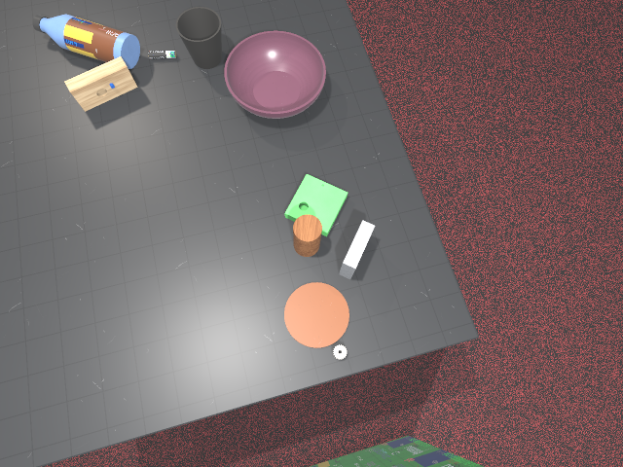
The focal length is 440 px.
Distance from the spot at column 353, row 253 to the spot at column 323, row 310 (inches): 4.3 in
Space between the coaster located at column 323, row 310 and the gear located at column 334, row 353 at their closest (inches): 0.2 in
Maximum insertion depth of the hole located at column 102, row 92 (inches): 0.3 in
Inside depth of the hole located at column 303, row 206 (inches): 0.6 in
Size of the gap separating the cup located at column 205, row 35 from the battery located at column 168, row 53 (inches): 1.2 in
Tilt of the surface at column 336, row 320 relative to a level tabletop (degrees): 0 deg
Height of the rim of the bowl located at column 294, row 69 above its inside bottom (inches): 2.1 in
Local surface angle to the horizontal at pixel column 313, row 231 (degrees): 1 deg
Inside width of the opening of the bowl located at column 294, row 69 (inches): 6.9 in
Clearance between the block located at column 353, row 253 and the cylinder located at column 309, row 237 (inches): 1.9 in
